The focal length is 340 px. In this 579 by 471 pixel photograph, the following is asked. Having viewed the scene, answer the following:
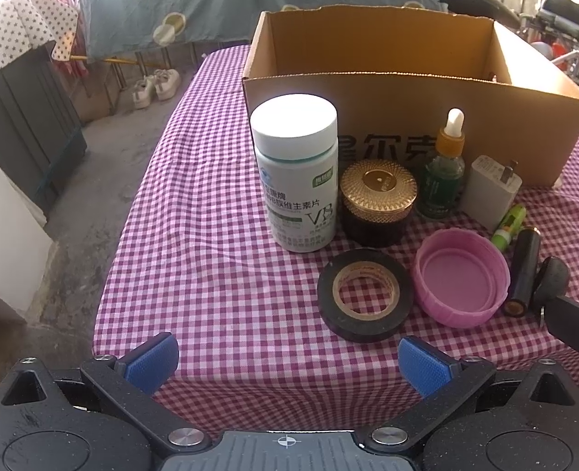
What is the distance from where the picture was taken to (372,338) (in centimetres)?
19.2

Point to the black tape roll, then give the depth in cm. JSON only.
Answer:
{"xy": [365, 295], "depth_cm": 21.4}

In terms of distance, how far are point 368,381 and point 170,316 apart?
0.451 ft

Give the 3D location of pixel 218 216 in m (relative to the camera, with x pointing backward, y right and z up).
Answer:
(-0.277, -0.058, 0.016)

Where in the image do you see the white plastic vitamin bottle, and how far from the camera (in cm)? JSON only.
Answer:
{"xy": [295, 179], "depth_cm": 19.0}

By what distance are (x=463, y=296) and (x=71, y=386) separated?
221mm

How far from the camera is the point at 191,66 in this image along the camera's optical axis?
1457 millimetres

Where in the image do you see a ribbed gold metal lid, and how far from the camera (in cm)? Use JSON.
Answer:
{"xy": [379, 202], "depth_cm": 21.6}

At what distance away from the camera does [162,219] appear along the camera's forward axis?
27.7 cm

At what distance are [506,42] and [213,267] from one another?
401 millimetres

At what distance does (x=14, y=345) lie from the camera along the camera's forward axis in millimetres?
676

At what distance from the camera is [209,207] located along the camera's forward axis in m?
0.284

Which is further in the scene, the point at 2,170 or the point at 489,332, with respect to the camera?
the point at 2,170

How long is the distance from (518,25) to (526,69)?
0.983m

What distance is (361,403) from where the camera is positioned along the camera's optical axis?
8.13 inches

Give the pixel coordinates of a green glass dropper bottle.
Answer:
(445, 174)

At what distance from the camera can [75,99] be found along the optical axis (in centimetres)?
135.0

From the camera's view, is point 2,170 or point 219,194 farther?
point 2,170

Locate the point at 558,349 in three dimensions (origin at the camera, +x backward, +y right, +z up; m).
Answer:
(-0.175, 0.188, -0.075)

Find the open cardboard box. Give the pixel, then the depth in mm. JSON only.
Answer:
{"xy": [516, 110], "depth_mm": 206}

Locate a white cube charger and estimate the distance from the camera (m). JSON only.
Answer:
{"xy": [491, 191], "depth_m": 0.222}

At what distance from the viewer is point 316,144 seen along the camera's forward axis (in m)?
0.176

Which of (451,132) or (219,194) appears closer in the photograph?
(451,132)
